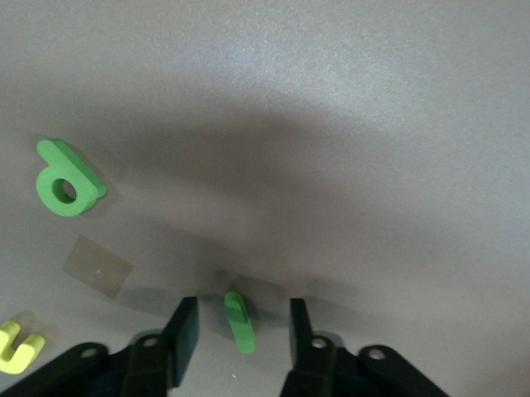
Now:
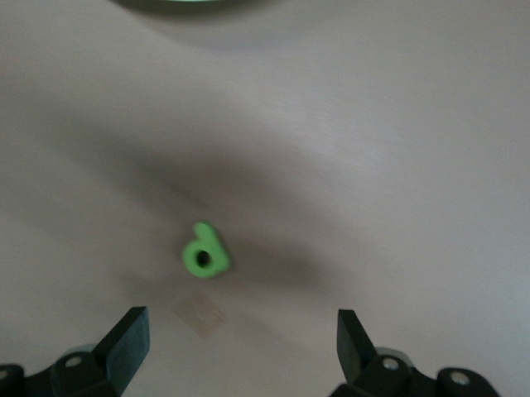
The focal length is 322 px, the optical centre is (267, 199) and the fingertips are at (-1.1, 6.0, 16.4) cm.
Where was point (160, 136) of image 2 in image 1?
out of view
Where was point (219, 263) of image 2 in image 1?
[87, 191]
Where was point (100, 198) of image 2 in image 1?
out of view
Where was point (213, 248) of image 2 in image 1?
[71, 172]
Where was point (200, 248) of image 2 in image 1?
[56, 176]
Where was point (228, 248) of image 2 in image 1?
[95, 168]
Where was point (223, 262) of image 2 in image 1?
[91, 189]
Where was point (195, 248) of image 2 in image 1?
[49, 178]
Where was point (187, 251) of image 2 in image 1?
[41, 183]
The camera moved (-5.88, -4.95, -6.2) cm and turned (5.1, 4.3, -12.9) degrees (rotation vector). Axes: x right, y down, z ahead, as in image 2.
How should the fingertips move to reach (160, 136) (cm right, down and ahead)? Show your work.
Match in image 1: out of view, so can't triangulate
Depth by eye ≈ 19.0 cm
Right of the camera = (x − centre x) × depth ÷ focal length = (160 − 267) × 19.0 ÷ 322 = -6.3 cm
Down from the camera = (y − centre y) × depth ÷ focal length = (136 − 199) × 19.0 ÷ 322 = -3.7 cm
From the fingertips = (right, down, depth) − fingertips = (-6.3, -3.7, 19.0) − (-1.1, 6.0, 16.4) = (-5.2, -9.7, 2.6) cm
Between the fingers? no
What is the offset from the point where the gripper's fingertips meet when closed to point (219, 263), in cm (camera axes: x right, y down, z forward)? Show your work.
Match in image 1: (87, 191)
Lens distortion: small
Corrected for the turn = (87, 191) rotated by (-5.1, -4.3, 12.9) degrees = (58, 175)
Shift in x = 58 − 219 = -161 px
Pixels from centre = 58 − 267 = -209 px
Depth = (focal length × move right − pixels from centre × move ahead) ÷ shift = (322 × (-5.88) − (-209) × (-6.2)) ÷ (-161) = (-1893.36 − 1295.8) ÷ (-161) = -3189.16 ÷ (-161) = 19.8 cm
Right of the camera = (x − centre x) × depth ÷ focal length = (219 − 267) × 19.8 ÷ 322 = -3.0 cm
Down from the camera = (y − centre y) × depth ÷ focal length = (263 − 199) × 19.8 ÷ 322 = 3.9 cm
From the fingertips = (right, down, depth) − fingertips = (-3.0, 3.9, 19.8) − (-1.1, 6.0, 16.4) = (-1.9, -2.1, 3.4) cm
Between the fingers? no
